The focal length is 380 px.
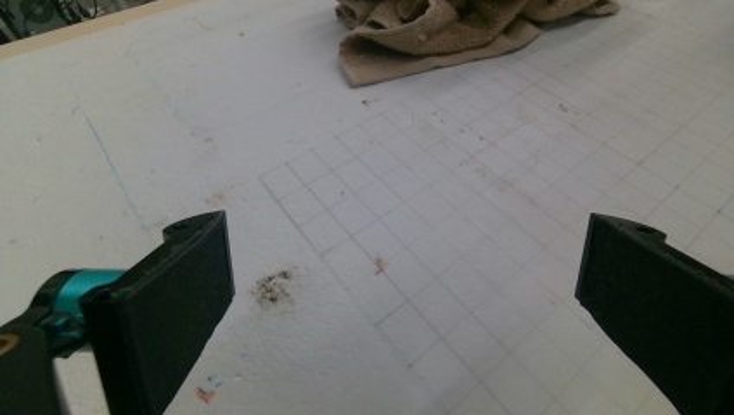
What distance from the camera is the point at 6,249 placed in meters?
0.204

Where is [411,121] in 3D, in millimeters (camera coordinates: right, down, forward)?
(31, -61, 269)

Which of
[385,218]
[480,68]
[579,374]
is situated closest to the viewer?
[579,374]

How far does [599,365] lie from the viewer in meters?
0.166

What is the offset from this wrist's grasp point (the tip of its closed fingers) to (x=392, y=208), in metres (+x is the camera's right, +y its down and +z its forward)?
(0.005, -0.007, 0.107)

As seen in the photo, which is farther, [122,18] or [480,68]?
[122,18]

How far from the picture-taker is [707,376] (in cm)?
6.4

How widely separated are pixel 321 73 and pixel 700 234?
0.274 m

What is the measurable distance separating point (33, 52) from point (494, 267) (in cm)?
42.1

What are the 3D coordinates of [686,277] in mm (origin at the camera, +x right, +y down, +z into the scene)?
(58, 13, 68)

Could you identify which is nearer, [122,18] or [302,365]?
[302,365]

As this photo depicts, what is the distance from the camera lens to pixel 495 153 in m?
0.249

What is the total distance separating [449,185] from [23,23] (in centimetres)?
166.9

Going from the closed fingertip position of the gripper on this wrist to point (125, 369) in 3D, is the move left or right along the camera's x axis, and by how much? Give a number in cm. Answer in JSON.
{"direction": "left", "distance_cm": 4.8}

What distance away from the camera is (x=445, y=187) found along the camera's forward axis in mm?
230

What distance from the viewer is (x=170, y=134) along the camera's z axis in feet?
0.859

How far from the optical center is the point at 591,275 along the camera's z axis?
92 mm

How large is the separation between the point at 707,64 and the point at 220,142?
1.295 feet

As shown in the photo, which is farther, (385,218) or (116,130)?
(116,130)

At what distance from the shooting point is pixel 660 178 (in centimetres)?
23.5

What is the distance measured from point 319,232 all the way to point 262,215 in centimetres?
3.6

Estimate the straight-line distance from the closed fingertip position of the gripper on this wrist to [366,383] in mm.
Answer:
84

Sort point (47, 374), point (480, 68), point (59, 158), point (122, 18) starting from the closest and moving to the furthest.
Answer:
point (47, 374) < point (59, 158) < point (480, 68) < point (122, 18)

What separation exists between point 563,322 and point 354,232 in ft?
0.373

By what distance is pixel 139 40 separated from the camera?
342 millimetres

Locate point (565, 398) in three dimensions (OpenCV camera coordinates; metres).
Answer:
(0.084, 0.081, 0.158)

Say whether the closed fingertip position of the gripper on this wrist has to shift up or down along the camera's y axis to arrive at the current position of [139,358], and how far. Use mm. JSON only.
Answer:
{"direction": "down", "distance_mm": 17}
